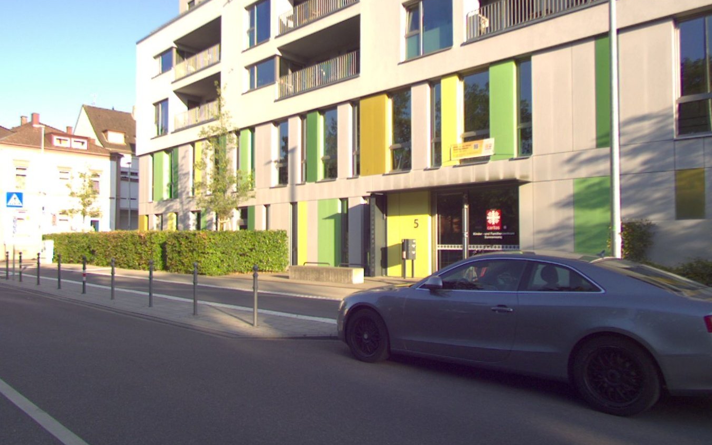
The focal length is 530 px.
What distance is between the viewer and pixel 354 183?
67.4ft

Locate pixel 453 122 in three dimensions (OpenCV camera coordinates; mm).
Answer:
(3181, -3192, 17736)

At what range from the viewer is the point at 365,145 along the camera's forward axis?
20221 mm

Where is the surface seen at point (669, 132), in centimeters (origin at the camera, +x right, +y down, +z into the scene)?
(770, -217, 1372)

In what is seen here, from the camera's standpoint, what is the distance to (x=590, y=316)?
477 cm

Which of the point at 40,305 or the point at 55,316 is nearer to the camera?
the point at 55,316

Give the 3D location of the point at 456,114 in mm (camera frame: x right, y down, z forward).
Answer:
(3275, -3456, 17731)

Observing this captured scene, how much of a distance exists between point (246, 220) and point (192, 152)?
6705 millimetres

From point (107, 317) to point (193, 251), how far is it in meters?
9.41

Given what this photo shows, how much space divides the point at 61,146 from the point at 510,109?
142 ft

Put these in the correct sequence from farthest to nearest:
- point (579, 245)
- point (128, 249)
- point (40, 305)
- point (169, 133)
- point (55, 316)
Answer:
point (169, 133) → point (128, 249) → point (579, 245) → point (40, 305) → point (55, 316)

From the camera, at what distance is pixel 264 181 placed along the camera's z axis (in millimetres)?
24204

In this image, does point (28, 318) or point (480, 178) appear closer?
point (28, 318)

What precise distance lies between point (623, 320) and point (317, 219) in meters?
17.7

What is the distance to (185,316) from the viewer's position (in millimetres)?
10912

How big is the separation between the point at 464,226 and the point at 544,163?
10.4 feet

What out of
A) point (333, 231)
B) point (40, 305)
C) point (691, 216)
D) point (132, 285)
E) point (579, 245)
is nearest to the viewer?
point (691, 216)

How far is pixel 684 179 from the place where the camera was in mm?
13493

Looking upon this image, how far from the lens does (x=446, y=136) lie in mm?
17853

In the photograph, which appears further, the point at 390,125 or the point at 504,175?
the point at 390,125

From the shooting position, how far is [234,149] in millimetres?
26121

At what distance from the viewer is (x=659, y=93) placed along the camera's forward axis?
13.9m

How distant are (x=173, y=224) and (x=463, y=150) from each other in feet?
62.0
